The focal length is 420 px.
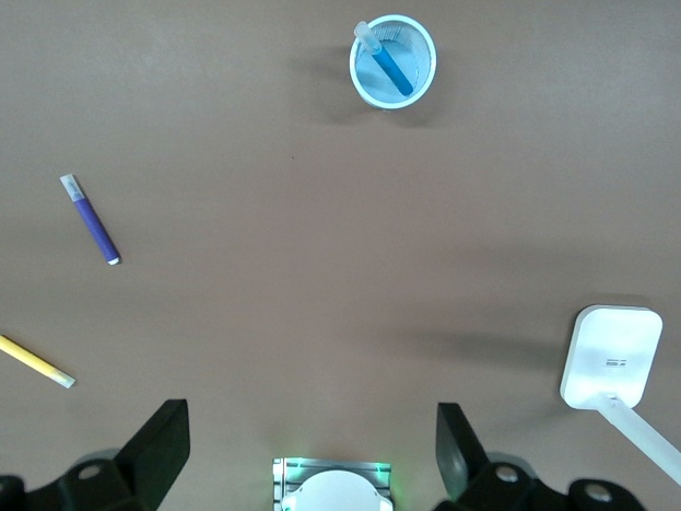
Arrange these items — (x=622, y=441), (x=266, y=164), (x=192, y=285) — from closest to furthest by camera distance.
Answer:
1. (x=266, y=164)
2. (x=192, y=285)
3. (x=622, y=441)

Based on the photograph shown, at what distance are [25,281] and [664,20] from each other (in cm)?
91.8

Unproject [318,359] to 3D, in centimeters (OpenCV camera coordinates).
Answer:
(-3.3, 15.8, 64.2)

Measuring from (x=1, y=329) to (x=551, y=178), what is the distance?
0.830 meters

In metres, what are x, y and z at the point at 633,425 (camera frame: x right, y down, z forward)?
(0.394, 0.228, 0.558)

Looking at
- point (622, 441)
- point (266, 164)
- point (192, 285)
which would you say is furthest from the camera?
point (622, 441)

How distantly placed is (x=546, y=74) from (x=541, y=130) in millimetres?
67

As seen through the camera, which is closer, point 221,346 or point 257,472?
point 221,346

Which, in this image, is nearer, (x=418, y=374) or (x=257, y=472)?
(x=418, y=374)

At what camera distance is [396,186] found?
568 mm

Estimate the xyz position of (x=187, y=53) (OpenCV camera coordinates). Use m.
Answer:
(-0.192, -0.254, 0.530)

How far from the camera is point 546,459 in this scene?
2.230 feet

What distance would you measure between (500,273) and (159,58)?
1.753 ft

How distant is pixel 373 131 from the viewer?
1.804 ft

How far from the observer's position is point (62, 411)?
68.0 centimetres

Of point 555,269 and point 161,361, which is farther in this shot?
point 161,361

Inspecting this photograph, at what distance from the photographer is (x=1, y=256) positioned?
2.002 ft

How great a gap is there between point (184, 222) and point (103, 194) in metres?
0.116

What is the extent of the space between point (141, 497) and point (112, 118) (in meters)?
0.559

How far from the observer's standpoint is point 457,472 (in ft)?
0.394

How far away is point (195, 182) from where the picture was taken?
1.882ft

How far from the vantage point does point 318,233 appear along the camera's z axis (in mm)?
589

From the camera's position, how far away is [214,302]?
62.1 centimetres
